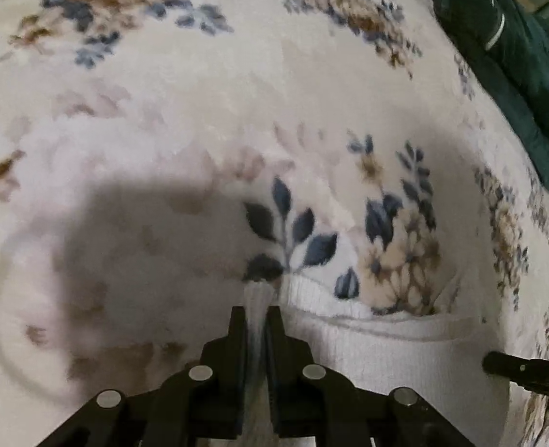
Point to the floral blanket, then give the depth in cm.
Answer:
(154, 77), 16.5 cm

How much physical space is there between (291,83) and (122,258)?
0.18 m

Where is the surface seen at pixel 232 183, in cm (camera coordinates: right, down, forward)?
(-2.4, -2.3, 17.0)

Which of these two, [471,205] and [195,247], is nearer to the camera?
[195,247]

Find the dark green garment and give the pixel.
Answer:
(541, 92)

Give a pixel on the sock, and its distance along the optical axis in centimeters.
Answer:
(386, 358), 16.7 centimeters

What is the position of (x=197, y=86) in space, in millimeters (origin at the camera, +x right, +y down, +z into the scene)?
(-50, -90, 177)

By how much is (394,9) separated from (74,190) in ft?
1.73

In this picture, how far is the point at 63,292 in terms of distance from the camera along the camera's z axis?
0.11 m

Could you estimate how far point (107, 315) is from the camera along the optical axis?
12.1cm

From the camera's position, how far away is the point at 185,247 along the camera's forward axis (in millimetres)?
148

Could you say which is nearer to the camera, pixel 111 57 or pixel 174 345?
pixel 174 345

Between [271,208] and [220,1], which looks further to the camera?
[220,1]

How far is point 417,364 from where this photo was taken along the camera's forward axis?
0.18 meters

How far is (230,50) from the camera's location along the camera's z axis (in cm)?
20.0

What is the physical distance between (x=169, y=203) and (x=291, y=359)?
10.3 cm

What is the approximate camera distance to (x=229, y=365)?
79mm

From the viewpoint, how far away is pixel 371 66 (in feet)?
0.92

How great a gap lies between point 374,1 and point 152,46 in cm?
38.4

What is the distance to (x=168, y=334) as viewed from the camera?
5.20 inches
